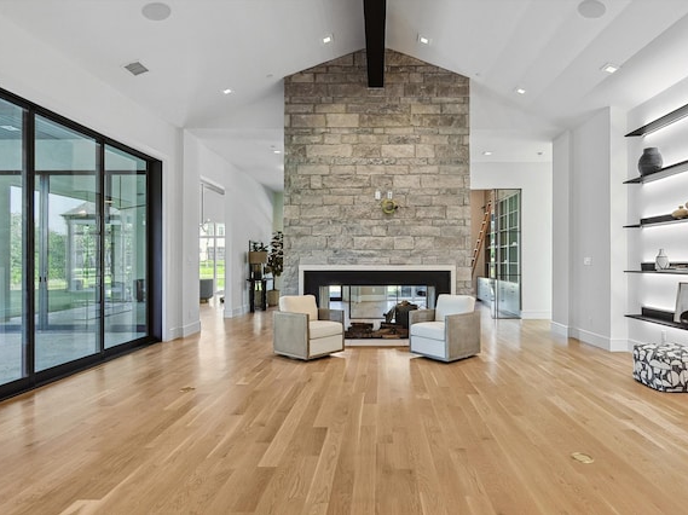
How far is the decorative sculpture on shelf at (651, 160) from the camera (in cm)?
525.4
